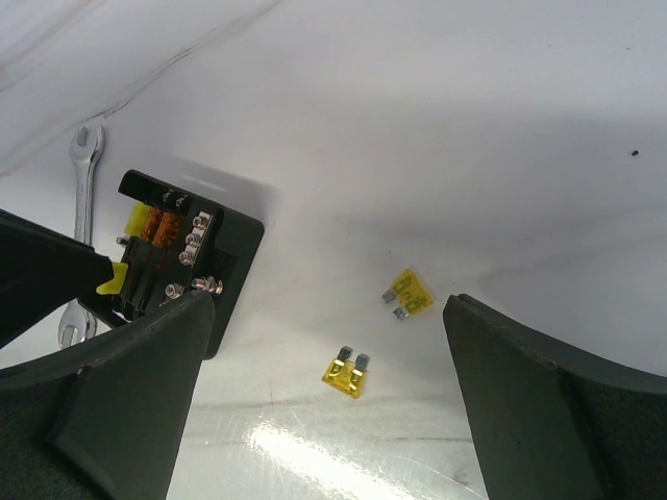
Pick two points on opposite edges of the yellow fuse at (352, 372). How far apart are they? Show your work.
Real size ≈ 1.8 cm
Edge pixels: (331, 362), (365, 379)
Apparent size = √((365 − 331)² + (379 − 362)²) = 38 px
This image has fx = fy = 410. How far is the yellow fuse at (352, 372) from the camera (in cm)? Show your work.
Distance = focal length × real size ÷ apparent size = 410 × 1.8 ÷ 38 = 19.4 cm
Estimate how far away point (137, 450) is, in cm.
9.4
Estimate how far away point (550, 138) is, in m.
0.169
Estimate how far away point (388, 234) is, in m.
0.194
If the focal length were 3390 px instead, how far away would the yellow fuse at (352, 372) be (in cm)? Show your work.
Distance = focal length × real size ÷ apparent size = 3390 × 1.8 ÷ 38 = 160.6 cm
